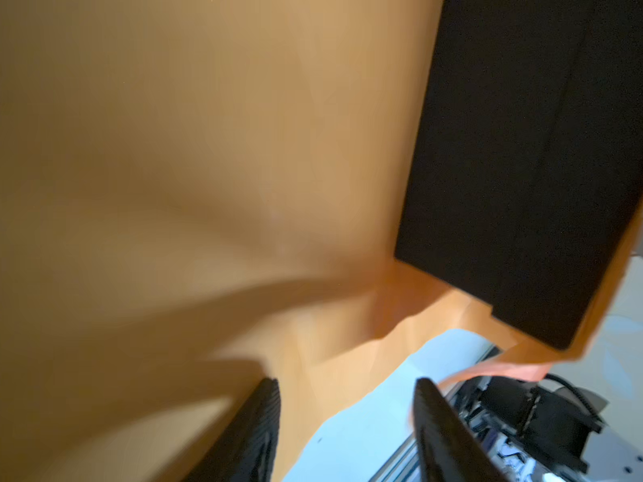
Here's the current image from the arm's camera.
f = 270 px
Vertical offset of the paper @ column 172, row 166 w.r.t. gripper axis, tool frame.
Up 7.5 cm.
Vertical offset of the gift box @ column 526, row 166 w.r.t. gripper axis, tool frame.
Up 6.7 cm.
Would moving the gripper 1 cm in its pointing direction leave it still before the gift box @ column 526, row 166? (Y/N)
Y.
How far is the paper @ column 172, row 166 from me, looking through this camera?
5.8 cm.
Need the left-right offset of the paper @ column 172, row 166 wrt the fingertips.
Left 3.7 cm.
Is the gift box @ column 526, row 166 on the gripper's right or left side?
Right.
